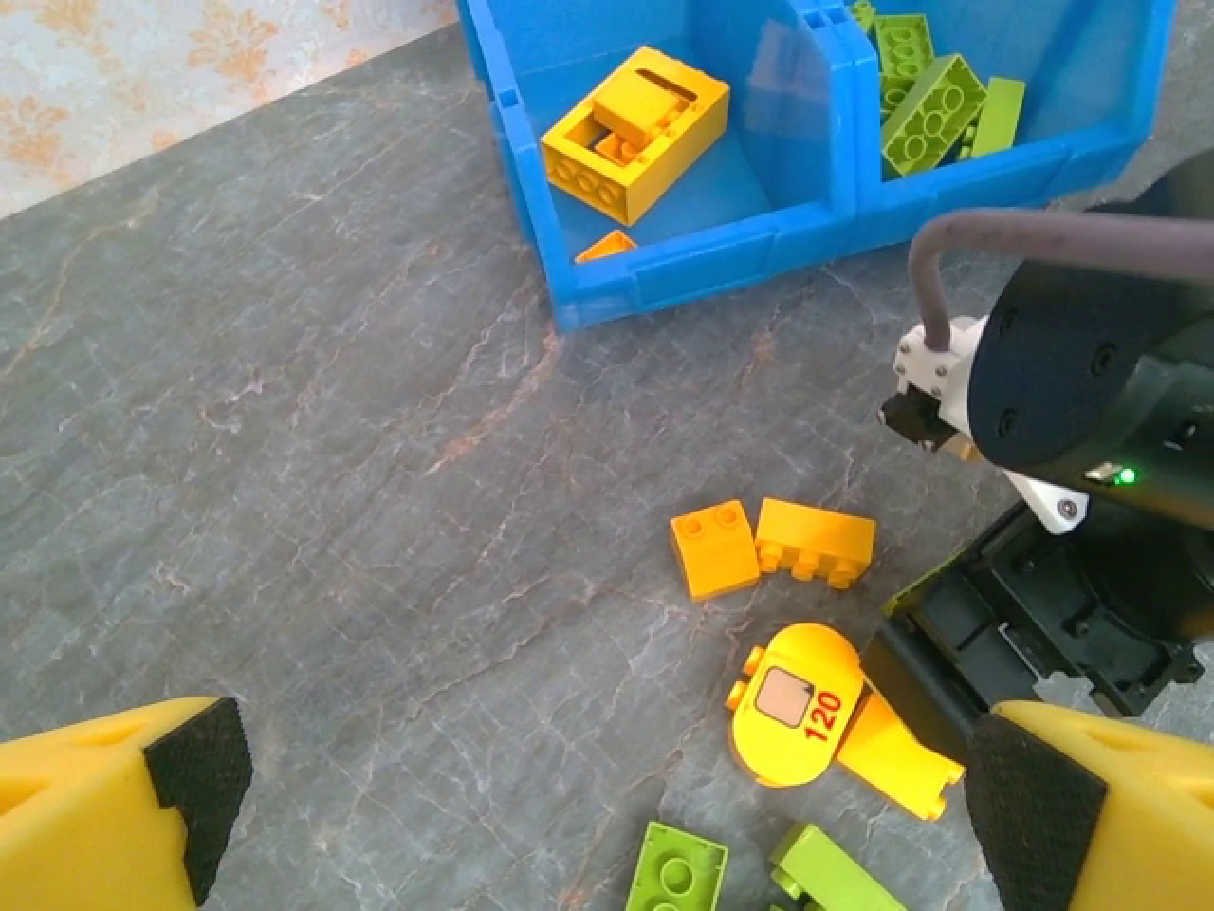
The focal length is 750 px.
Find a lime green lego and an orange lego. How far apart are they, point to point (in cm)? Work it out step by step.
Lime green lego: at (945, 99), depth ≈ 40.8 cm
Orange lego: at (714, 541), depth ≈ 32.0 cm
Gap across the image ≈ 27.3 cm
Depth gap = 40.8 - 32.0 = 8.8 cm
Straight-line distance = √(gap across the image² + depth gap²) = √(27.3² + 8.8²) = 28.7 cm
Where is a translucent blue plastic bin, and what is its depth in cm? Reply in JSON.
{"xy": [820, 171], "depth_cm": 35.5}
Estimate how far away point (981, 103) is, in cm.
40.4
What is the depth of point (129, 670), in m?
0.344
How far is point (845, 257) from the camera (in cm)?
41.3
